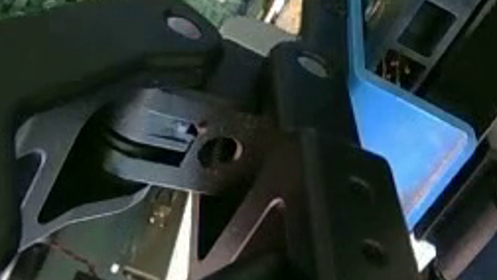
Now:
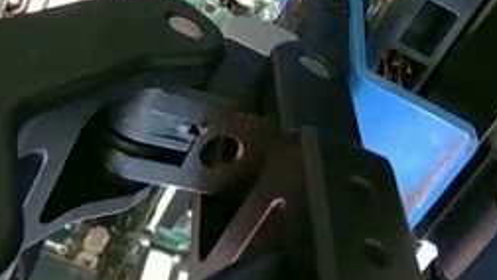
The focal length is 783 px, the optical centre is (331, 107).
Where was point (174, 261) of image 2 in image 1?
hidden
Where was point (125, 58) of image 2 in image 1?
on the gripper
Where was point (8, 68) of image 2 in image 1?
on the gripper
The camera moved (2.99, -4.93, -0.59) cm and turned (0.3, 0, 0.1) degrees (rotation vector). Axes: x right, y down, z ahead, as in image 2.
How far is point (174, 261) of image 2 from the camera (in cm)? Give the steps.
Match in image 1: hidden, so can't triangulate
Depth by eye ~ 49.6 cm
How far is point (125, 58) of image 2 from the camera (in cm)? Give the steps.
Match in image 1: it moves with the camera, so can't triangulate
Depth by eye ~ 9.5 cm
